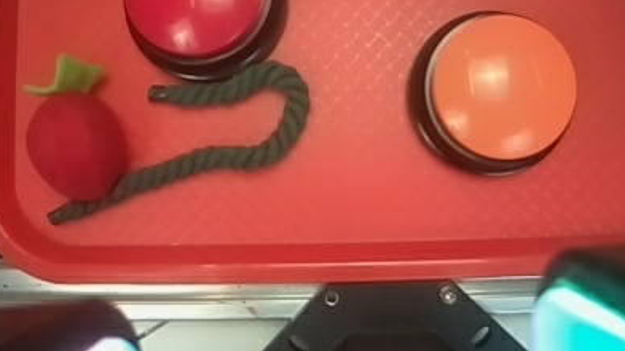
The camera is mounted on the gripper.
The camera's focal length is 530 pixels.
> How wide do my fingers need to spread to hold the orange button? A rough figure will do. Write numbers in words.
Seven centimetres
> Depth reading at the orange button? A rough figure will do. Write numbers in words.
Twenty-five centimetres
